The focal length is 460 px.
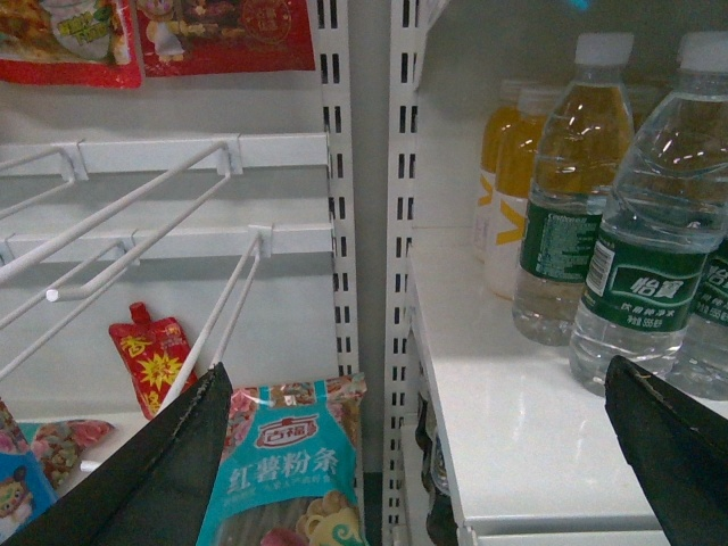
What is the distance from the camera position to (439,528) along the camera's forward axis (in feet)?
1.690

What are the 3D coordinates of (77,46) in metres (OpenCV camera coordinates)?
(-0.250, -0.202, 0.376)

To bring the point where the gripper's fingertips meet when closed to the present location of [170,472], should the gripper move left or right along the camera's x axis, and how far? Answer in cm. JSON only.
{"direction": "left", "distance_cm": 4.2}

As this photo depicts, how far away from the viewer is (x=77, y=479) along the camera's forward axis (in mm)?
550

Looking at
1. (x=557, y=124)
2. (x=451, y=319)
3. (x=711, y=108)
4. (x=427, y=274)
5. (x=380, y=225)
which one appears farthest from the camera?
(x=380, y=225)

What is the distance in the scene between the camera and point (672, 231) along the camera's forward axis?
9.93 inches

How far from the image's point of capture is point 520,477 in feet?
0.884

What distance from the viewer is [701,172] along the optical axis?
24.2cm

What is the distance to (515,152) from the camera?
37.5 cm

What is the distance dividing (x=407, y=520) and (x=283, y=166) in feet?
1.503

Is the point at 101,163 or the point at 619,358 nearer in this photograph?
the point at 619,358

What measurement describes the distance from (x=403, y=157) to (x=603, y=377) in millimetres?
300

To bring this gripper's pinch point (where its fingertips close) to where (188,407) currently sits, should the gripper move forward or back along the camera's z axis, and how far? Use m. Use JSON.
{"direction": "back", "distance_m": 0.018}

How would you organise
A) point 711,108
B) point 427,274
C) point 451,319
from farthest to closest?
point 427,274, point 451,319, point 711,108

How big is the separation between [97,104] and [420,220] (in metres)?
0.347

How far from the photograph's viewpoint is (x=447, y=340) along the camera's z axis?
0.387 m

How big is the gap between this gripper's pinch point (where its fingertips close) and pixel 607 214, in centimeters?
23.3

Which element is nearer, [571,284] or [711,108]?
[711,108]

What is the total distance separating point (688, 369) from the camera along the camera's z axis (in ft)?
1.034

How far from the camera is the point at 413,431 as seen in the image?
0.678 metres

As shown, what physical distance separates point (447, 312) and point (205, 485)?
1.159 ft

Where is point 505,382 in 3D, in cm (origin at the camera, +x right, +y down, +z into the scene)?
(9.5, 7.1, 34.0)

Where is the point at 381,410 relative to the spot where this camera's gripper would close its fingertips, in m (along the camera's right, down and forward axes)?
(-0.002, 0.171, 0.616)

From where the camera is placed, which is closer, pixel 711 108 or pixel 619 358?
pixel 619 358

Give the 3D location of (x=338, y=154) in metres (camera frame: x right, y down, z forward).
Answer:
(-0.042, -0.144, 0.492)

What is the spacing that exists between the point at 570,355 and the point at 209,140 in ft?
1.221

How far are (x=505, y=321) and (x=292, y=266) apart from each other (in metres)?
0.263
